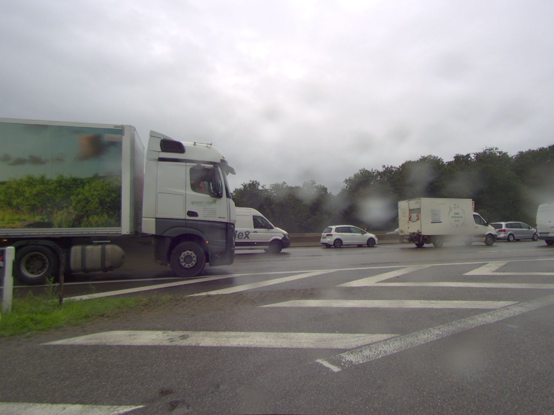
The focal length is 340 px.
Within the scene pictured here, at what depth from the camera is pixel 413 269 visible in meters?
9.65

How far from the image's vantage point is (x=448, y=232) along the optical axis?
23302 mm

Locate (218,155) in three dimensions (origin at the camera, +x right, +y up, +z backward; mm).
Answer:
(-1702, 1464, -9899)

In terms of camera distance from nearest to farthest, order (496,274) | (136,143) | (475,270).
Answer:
(496,274)
(475,270)
(136,143)

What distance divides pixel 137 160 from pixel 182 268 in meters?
3.05

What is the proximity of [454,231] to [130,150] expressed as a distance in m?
21.7

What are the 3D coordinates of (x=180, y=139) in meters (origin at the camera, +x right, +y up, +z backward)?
(-2.74, 1.84, -9.64)

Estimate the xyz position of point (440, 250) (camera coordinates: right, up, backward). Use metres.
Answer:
(10.60, -2.66, -22.18)

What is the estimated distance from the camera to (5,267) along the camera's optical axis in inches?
199

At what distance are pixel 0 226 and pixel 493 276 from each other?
11887 mm

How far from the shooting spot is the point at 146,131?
935cm

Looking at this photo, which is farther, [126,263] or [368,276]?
[126,263]

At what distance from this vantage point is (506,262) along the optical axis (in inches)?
425

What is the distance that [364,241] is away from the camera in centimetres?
2517

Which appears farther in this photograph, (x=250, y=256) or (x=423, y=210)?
(x=423, y=210)

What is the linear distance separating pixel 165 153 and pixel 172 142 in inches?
14.3

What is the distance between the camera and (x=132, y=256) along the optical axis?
904 cm

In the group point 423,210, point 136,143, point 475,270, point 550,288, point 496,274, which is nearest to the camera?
point 550,288

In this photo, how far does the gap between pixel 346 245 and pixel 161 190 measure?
58.0 feet

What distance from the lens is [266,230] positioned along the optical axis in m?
19.2

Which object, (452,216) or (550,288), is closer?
(550,288)

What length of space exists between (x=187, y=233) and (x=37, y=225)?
12.0ft

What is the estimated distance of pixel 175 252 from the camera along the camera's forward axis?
9.31 metres
